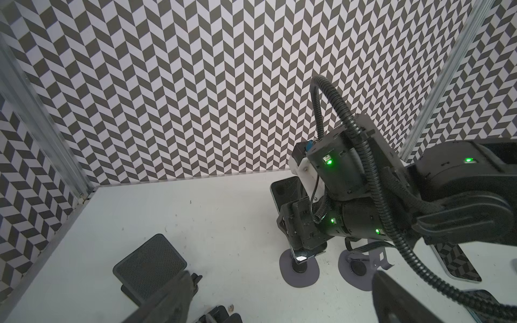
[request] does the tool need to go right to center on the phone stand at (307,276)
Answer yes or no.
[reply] Yes
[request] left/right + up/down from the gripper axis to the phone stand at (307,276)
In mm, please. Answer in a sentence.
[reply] The in-plane displacement from the gripper axis to the phone stand at (307,276) amounts to 64 mm to the right and 250 mm down.
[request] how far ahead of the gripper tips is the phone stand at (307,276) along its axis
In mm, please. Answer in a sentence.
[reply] Along the tool axis, the phone stand at (307,276) sits beyond the tool tip by 182 mm.
